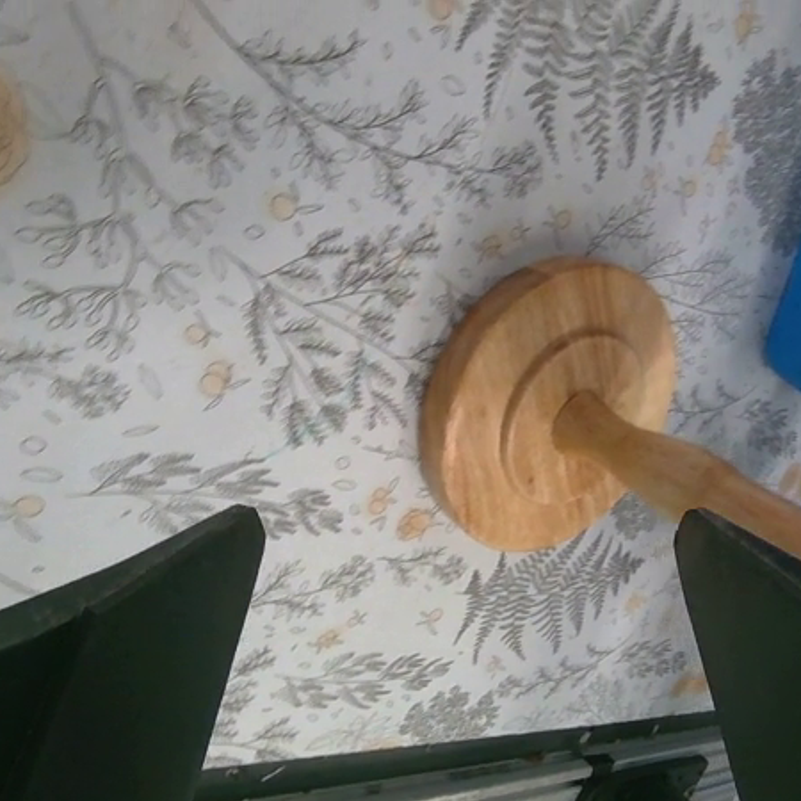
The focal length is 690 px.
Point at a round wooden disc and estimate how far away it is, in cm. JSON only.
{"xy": [568, 326], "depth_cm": 32.0}
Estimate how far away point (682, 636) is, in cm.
56.8
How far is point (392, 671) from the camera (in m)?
0.376
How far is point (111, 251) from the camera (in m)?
0.219
